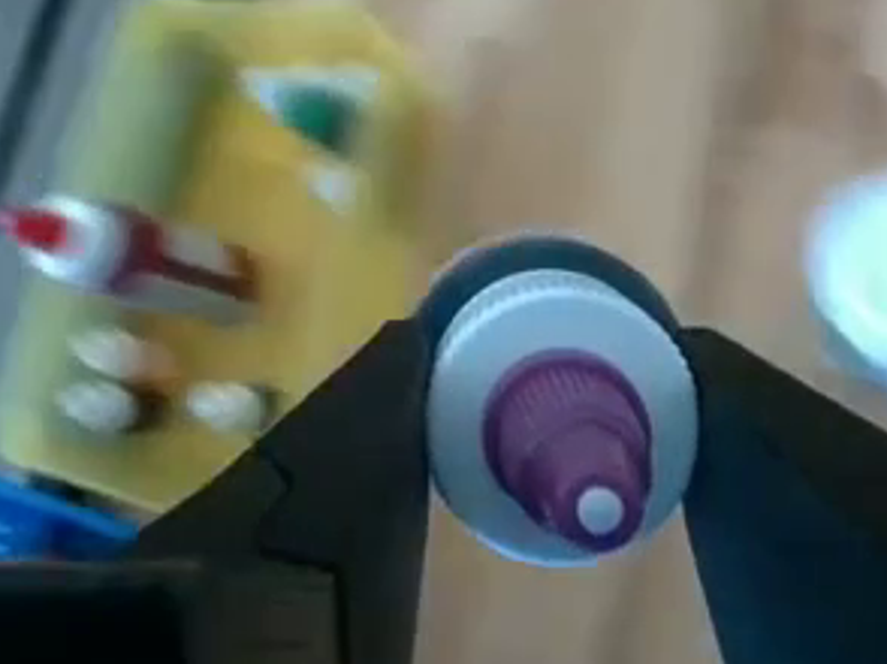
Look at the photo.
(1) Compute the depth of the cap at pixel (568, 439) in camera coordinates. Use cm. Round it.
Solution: 8 cm
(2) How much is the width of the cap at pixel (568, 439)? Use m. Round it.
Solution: 0.02 m
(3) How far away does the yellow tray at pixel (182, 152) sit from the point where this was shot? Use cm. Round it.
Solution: 44 cm
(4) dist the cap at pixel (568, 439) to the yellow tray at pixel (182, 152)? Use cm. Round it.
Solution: 38 cm
